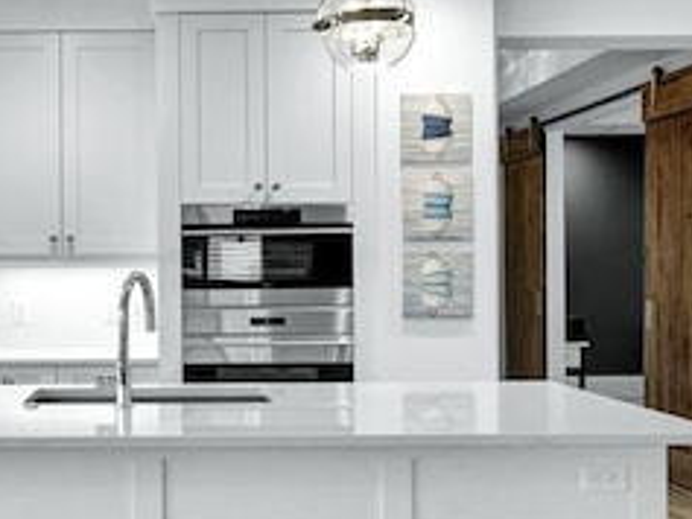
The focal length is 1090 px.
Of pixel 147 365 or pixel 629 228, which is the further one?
pixel 629 228

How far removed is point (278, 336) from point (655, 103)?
124 inches

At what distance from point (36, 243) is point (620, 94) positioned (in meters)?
3.96

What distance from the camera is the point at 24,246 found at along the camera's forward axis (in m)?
5.07

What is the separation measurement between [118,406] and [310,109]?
2265mm

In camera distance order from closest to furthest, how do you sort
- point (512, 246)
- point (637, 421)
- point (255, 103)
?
point (637, 421) → point (255, 103) → point (512, 246)

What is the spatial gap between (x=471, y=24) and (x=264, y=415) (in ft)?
8.91

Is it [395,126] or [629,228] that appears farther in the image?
[629,228]

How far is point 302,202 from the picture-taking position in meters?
4.83

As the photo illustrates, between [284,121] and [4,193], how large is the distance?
4.63ft

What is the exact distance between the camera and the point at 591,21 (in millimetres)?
5249

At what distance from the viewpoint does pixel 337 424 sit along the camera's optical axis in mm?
2610

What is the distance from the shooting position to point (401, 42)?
305 centimetres

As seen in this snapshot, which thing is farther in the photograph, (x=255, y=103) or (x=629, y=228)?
(x=629, y=228)

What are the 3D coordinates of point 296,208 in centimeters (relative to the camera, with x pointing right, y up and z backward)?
(-23, 22, -483)

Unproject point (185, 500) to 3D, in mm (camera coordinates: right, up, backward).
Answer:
(-407, -609, -2714)

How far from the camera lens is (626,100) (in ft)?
23.9

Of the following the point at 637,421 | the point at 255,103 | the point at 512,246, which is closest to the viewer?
the point at 637,421

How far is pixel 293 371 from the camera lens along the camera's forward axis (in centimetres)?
480

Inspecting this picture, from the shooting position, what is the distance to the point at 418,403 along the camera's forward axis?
301 centimetres

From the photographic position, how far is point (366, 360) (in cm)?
486

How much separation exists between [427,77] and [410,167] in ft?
1.31

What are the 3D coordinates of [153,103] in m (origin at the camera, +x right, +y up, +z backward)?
(-0.93, 0.75, -5.18)
